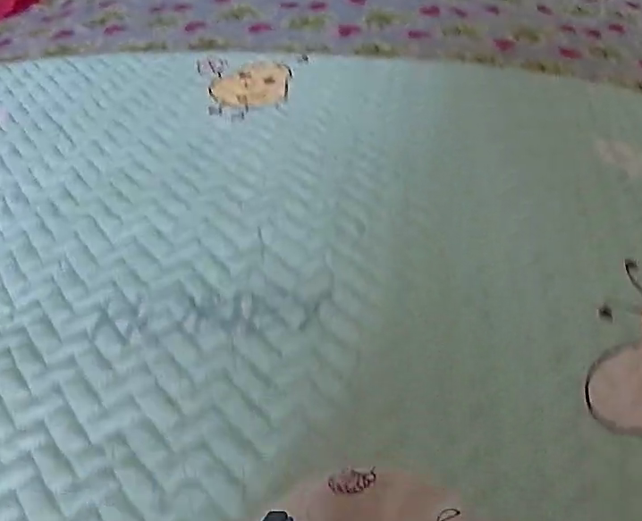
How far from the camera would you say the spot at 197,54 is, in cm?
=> 67.3 centimeters from the camera.
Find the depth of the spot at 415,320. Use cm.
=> I'd say 35.4 centimeters.
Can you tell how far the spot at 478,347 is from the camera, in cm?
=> Its depth is about 33.8 centimeters.
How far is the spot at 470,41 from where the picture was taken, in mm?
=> Looks like 737 millimeters.
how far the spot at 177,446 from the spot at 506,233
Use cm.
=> They're about 24.7 centimeters apart.
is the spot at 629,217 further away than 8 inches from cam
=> yes
